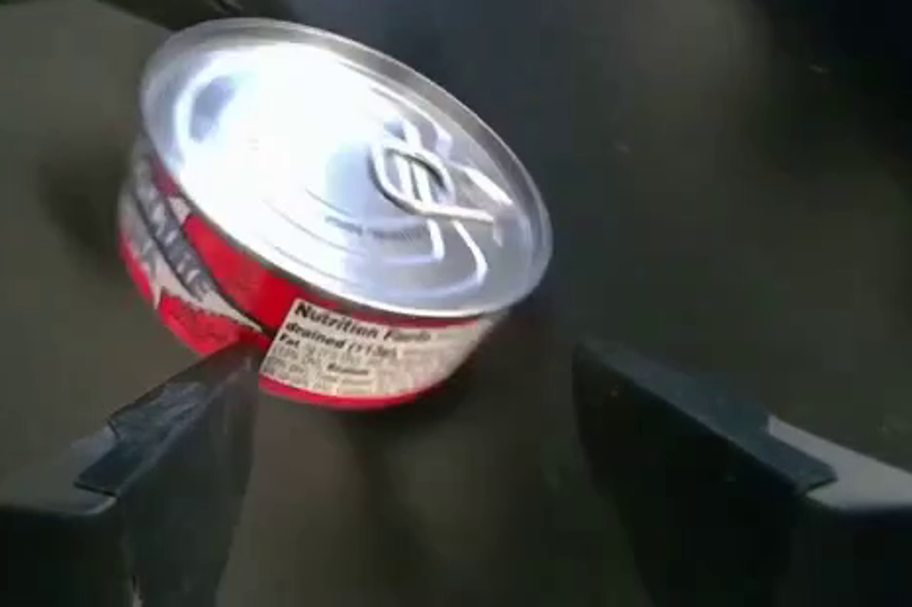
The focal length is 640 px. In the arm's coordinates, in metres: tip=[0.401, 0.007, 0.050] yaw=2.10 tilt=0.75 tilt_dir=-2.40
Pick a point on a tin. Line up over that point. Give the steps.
Tin: pixel (335, 214)
Going straight down, the gripper lands at: (435, 381)
Gap right in the image: about -0.016 m
Gap up in the image: about 0.029 m
Image right, in the arm's axes = (cos(yaw), sin(yaw)) = (cos(2.10), sin(2.10)) = (-0.505, 0.863)
Image up, in the arm's axes = (-sin(yaw), cos(yaw)) = (-0.863, -0.505)
Move = gap right * image right + gap up * image up = -0.016 * (-0.505, 0.863) + 0.029 * (-0.863, -0.505) = (-0.017, -0.028) m
New position = tip + move = (0.401, 0.007) + (-0.017, -0.028) = (0.384, -0.021) m
Distance to move = sqrt((-0.017)^2 + (-0.028)^2) = 0.033 m
Already lined up (within 0.02 m)? 0.033 >= 0.02, so no
